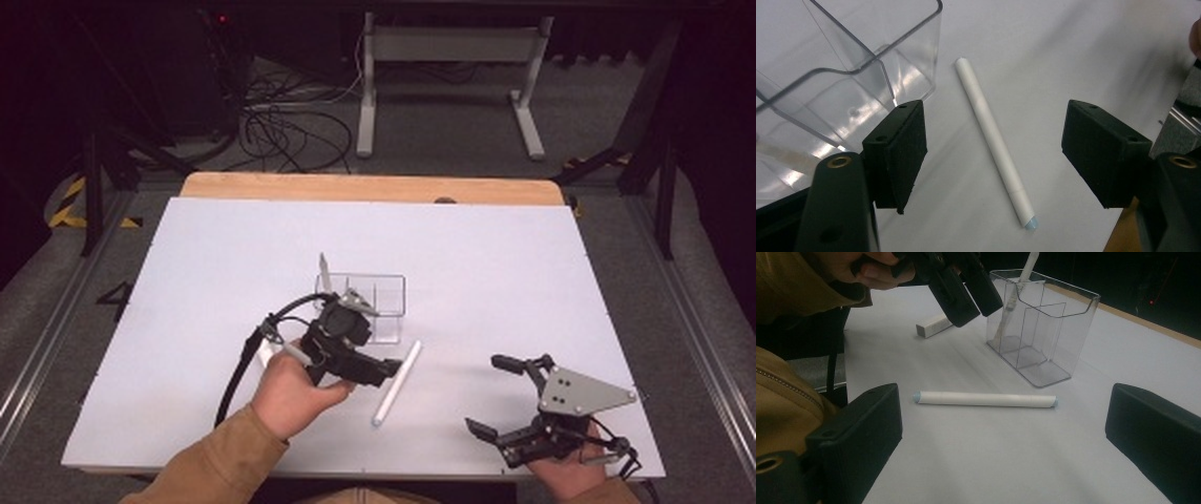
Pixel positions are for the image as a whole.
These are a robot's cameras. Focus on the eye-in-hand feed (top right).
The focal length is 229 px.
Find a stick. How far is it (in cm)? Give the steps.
Pixel: (994, 139)
Opposite edges: (960, 58), (1032, 229)
Size in pixels = sqrt((1032 - 960)^2 + (229 - 58)^2) = 186 px
Physical size: about 14.9 cm
Depth = focal length * physical size / size in pixels = 229 * 14.9 / 186 = 18.3 cm
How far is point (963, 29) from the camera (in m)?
0.219
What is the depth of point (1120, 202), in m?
0.080
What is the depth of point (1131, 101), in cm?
23.1
